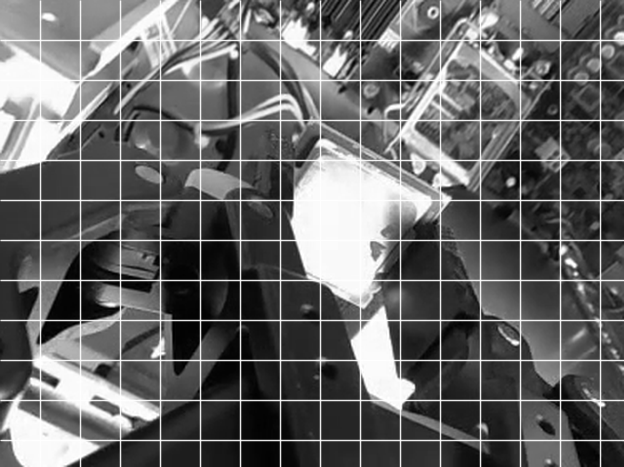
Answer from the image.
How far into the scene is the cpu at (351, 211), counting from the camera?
14.9 cm
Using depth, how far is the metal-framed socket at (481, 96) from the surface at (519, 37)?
3.1 cm
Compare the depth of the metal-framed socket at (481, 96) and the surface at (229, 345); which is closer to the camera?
The surface at (229, 345)
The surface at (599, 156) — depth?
31.2 cm
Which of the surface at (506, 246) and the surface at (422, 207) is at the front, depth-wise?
The surface at (422, 207)
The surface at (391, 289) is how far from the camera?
15.4 cm
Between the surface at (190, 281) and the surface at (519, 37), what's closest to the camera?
The surface at (190, 281)
